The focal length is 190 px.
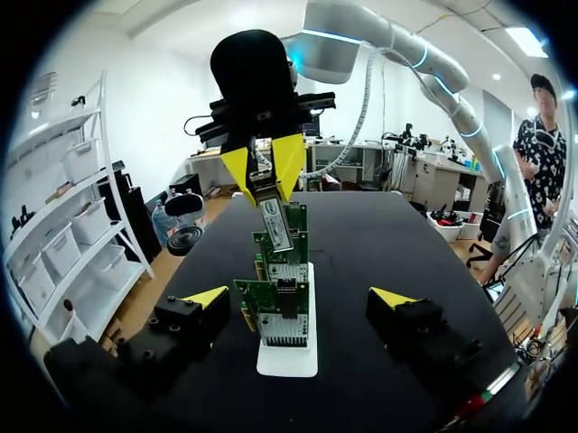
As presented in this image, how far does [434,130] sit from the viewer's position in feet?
7.816

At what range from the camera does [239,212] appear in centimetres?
61.6

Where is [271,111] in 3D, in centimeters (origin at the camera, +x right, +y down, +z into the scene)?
(-2.5, -10.4, 15.9)

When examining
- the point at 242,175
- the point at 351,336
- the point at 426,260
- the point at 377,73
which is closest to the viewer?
the point at 242,175

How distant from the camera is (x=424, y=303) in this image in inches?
2.76

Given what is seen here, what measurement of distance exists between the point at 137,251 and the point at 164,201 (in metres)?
1.072

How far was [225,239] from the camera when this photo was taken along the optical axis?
0.476 metres

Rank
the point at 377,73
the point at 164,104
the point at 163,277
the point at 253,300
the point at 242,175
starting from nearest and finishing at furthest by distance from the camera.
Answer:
the point at 242,175
the point at 253,300
the point at 163,277
the point at 164,104
the point at 377,73

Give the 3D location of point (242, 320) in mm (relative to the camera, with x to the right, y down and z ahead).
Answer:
(-89, 161, 267)

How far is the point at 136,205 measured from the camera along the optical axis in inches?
49.93

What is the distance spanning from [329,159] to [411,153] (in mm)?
1267

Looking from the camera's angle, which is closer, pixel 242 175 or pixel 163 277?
pixel 242 175

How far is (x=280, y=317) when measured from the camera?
0.545 feet

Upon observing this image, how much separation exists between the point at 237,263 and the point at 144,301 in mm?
1351

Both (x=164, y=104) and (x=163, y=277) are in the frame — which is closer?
(x=163, y=277)

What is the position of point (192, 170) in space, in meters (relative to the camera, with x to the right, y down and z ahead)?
(-1.636, -0.777, 2.570)

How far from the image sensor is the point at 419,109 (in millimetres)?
2301

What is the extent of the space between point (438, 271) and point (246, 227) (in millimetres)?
508

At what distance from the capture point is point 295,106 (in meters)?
0.154

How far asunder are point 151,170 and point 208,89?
6.206ft

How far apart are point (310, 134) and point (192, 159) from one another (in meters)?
1.792

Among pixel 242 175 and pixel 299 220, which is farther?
pixel 299 220

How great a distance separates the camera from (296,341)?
0.620 feet
